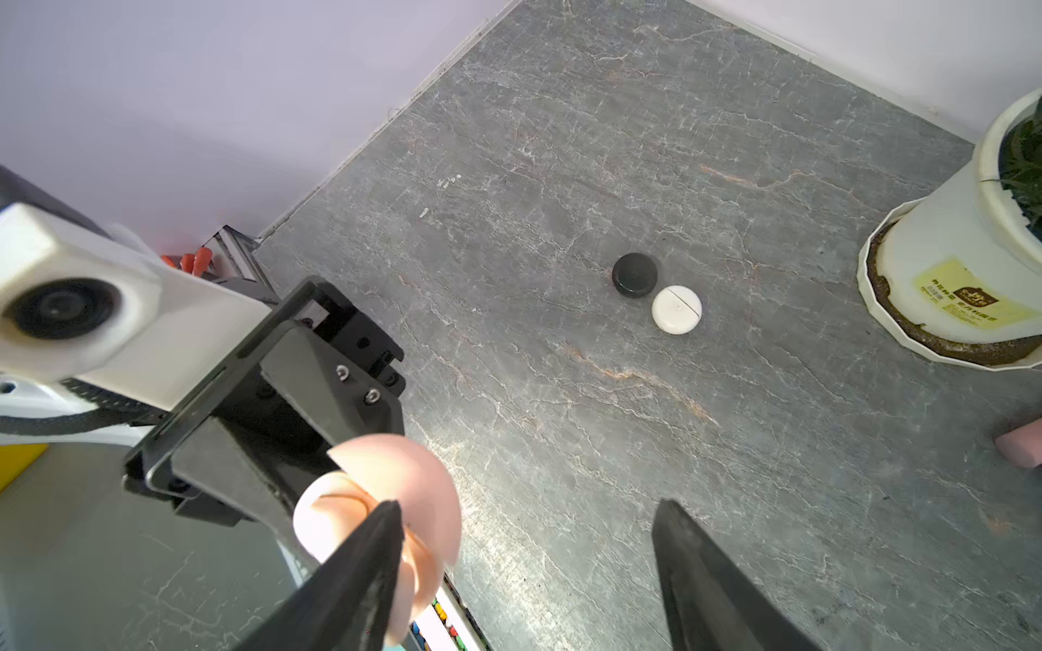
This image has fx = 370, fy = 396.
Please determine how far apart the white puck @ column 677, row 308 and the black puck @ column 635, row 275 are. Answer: approximately 56 mm
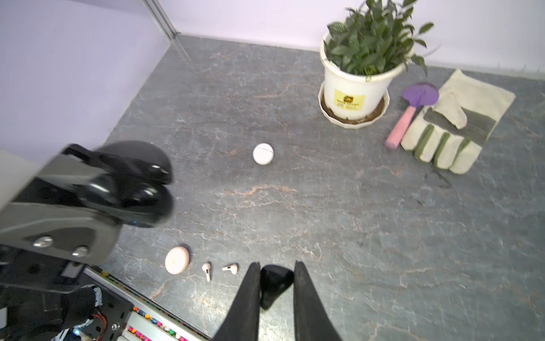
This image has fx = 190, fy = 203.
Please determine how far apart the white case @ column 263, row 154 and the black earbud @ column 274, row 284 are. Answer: approximately 376 mm
